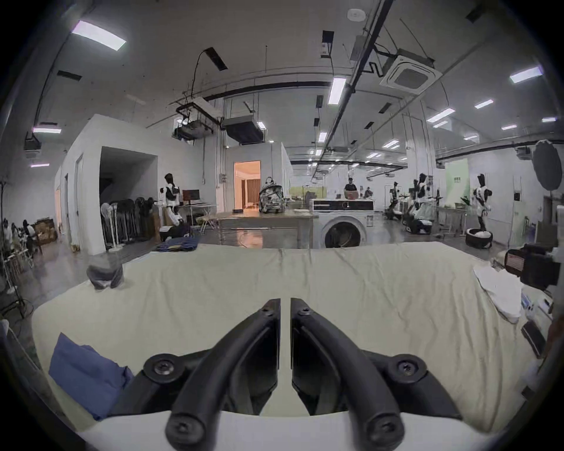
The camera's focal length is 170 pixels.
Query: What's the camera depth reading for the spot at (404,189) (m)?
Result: About 5.56 meters from the camera.
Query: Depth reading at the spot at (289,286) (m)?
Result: It's 0.55 meters away.
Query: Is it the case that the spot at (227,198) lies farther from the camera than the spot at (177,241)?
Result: yes
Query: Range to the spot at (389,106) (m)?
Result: The depth is 5.35 meters.
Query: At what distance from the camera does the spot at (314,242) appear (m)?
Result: Close to 1.52 meters.
